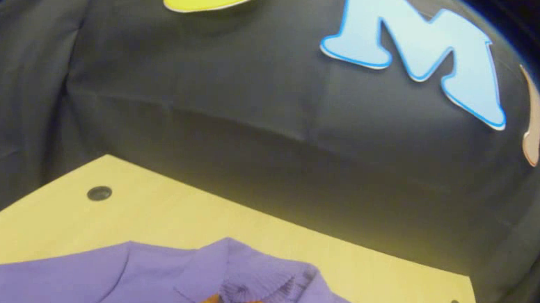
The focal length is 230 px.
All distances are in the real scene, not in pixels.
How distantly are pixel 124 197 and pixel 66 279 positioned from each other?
0.769 ft

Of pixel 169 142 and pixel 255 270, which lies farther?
pixel 169 142

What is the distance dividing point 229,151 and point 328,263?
296mm

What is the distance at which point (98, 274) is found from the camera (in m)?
0.174

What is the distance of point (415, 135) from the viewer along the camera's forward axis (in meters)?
0.316

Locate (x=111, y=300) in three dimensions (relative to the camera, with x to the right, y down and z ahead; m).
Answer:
(-0.174, 0.183, 0.148)

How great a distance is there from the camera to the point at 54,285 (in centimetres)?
12.4

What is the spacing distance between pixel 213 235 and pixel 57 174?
0.905m

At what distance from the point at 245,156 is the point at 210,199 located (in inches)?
4.94

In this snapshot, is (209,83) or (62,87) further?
(62,87)

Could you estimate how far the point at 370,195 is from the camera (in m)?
0.367

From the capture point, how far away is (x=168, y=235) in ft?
0.987

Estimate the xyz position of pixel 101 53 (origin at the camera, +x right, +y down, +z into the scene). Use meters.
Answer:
(-0.458, -0.369, 0.462)

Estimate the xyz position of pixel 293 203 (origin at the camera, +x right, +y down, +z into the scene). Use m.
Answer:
(0.046, 0.111, 0.414)

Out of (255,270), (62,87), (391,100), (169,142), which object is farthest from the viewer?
(62,87)

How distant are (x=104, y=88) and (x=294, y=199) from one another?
1.948 ft

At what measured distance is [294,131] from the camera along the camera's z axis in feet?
1.243

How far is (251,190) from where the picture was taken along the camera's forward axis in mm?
431

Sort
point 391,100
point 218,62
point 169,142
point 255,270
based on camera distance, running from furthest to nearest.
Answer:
point 169,142
point 218,62
point 391,100
point 255,270

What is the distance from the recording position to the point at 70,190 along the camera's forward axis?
1.075 ft

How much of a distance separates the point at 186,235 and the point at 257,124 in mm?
248

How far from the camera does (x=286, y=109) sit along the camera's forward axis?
37.5cm

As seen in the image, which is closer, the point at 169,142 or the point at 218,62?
the point at 218,62
